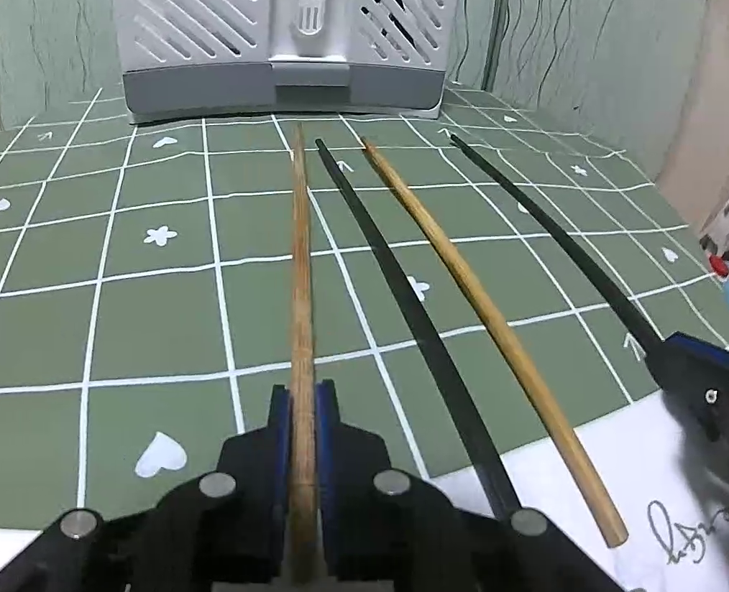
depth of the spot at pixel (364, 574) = 64 millimetres
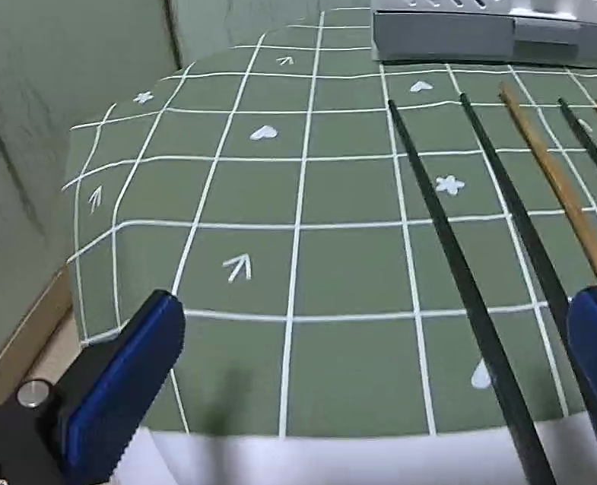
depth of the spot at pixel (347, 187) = 229 millimetres
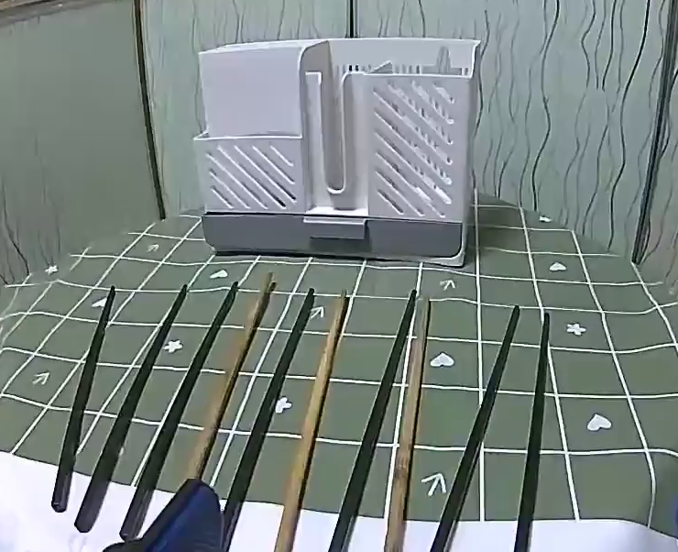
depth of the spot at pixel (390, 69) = 476 millimetres
